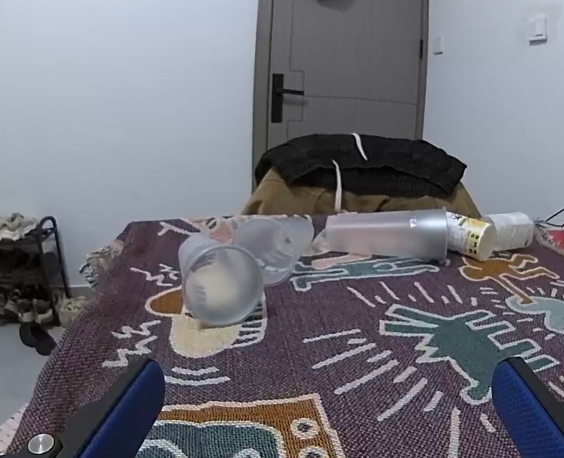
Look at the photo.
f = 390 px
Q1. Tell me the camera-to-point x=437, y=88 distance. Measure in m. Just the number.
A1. 1.75

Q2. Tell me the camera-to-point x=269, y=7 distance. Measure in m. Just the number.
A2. 1.64

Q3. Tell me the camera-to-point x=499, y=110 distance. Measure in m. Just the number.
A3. 1.32

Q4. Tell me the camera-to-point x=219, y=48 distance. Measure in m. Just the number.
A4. 1.69

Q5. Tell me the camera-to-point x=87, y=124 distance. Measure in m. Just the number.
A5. 1.68

